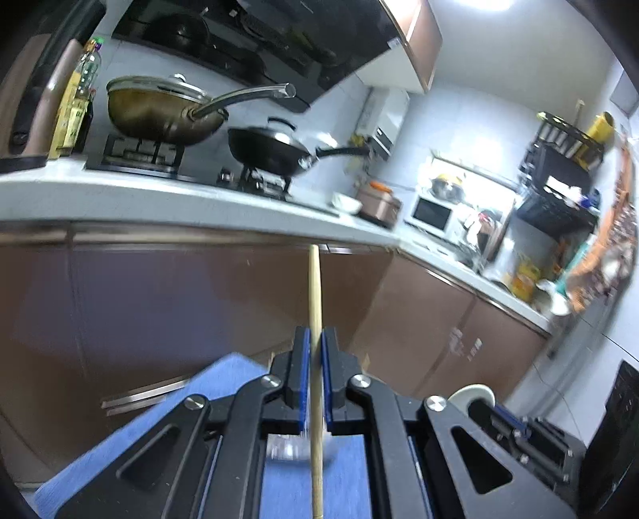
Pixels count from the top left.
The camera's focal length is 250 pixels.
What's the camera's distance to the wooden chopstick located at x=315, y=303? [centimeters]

13.0

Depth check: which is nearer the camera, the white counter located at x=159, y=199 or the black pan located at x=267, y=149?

white counter

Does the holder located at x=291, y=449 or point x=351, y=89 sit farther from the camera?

point x=351, y=89

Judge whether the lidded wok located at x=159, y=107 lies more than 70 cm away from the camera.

No

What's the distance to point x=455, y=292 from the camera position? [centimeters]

96.3

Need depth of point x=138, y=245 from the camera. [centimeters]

25.5

